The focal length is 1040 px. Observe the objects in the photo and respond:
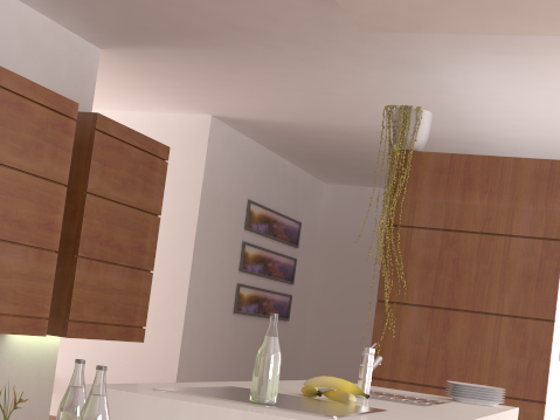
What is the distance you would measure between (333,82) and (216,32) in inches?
40.6

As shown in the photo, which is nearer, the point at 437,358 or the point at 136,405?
the point at 136,405

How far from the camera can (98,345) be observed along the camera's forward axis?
25.6 ft

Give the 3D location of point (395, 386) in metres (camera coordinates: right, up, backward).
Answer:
(0.59, -0.91, -5.30)

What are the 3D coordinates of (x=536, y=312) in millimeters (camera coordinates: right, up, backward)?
(1261, -509, -5132)

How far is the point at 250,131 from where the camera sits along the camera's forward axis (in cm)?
824

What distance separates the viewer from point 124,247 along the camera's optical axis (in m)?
5.89

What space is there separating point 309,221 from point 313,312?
37.6 inches

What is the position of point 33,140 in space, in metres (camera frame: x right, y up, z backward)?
(-1.18, 0.33, -4.95)

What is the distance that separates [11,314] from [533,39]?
9.17ft

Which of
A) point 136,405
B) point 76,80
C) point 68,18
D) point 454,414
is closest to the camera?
point 136,405

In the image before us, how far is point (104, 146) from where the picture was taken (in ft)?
18.3

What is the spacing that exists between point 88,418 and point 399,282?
347 centimetres

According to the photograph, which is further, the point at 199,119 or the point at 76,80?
the point at 199,119

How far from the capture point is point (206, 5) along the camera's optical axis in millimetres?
5076

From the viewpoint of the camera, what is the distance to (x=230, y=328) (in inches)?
334

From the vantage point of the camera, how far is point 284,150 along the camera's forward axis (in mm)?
8907

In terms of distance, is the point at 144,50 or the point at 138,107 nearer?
the point at 144,50

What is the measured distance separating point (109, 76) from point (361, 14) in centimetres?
286

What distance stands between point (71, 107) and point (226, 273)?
3.28 m

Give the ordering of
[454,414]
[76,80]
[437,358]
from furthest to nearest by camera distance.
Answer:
[76,80] → [437,358] → [454,414]

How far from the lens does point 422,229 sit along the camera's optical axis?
5.38 metres

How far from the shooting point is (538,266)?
16.9ft
